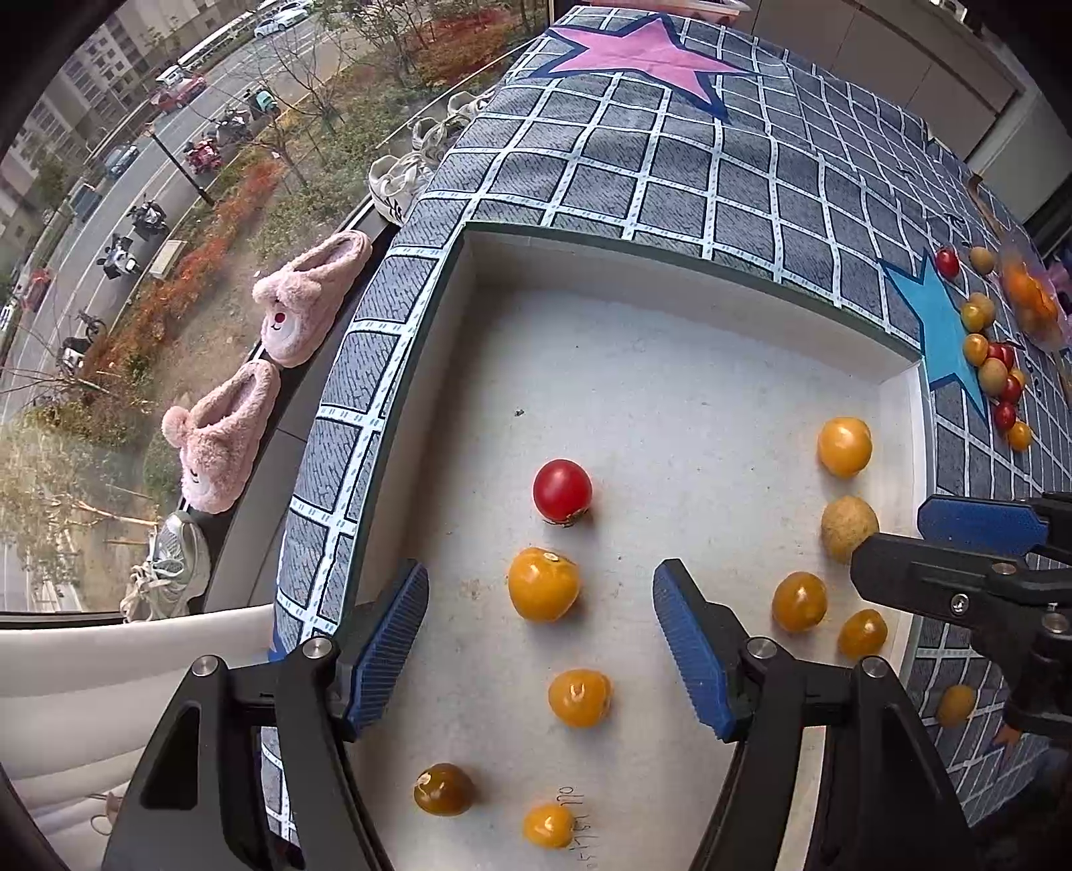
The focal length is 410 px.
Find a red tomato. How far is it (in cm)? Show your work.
Pixel: (563, 489)
Edge pixels: (539, 513), (583, 469)
Span in the image = √((583 − 539)² + (513 − 469)²) = 62 px
Real span ≈ 2.1 cm
Depth = focal length × real span ÷ span in the image = 410 × 2.1 ÷ 62 = 13.9 cm
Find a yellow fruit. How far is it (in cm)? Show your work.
Pixel: (543, 583)
Edge pixels: (507, 575), (578, 598)
Span in the image = √((578 − 507)² + (598 − 575)²) = 75 px
Real span ≈ 2.4 cm
Depth = focal length × real span ÷ span in the image = 410 × 2.4 ÷ 75 = 13.1 cm
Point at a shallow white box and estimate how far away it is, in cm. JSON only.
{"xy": [671, 375], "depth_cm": 16.0}
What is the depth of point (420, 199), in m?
0.191
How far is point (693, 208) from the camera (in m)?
0.183
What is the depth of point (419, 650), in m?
0.140
